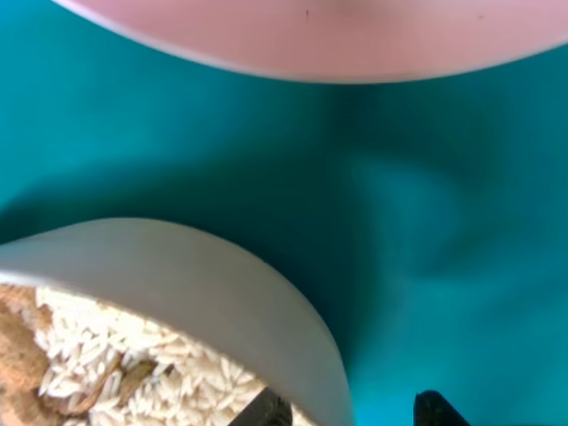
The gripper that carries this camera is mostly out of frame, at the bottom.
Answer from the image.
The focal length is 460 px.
<question>What direction, left or right, puts the gripper in line with the white bowl at pixel column 184, row 294? Use a full sentence.</question>
<answer>With the gripper as reference, the white bowl at pixel column 184, row 294 sits to the left.</answer>
<question>From the gripper's perspective, how far above or below its aim is the white bowl at pixel column 184, row 294, in cm? Use a full sentence.</question>
<answer>The gripper's vertical error to the white bowl at pixel column 184, row 294, expressed in its own frame, is 2.6 centimeters up.</answer>
